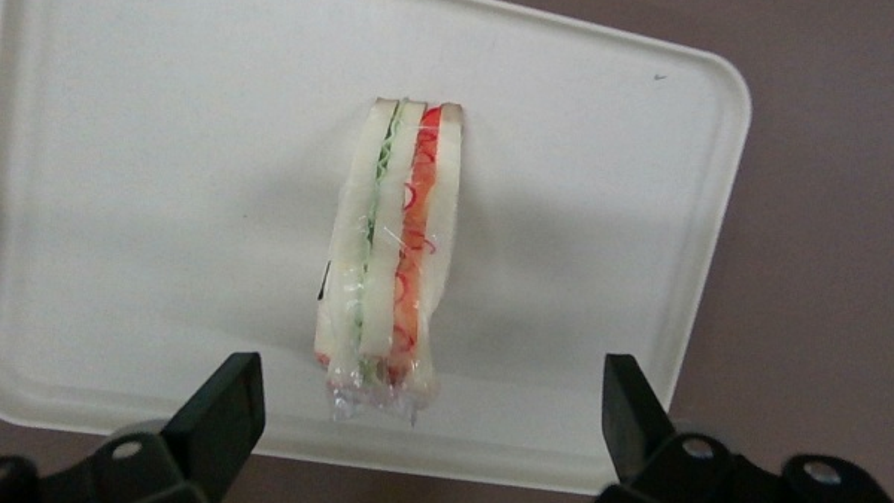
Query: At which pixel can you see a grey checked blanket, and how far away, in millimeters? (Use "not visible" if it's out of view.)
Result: not visible
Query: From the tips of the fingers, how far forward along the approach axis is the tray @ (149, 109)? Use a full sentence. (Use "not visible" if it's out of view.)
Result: In the gripper's forward direction, the gap from the tips to the tray @ (149, 109) measures 132 millimeters.
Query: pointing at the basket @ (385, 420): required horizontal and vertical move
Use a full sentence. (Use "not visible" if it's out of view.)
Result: not visible
